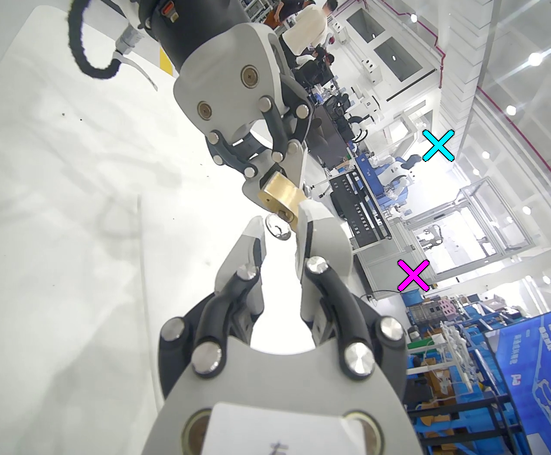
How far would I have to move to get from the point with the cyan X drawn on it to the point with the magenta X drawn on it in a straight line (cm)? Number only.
513.2
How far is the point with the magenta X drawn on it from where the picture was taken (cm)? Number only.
273.0
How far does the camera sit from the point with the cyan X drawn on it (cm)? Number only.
568.5
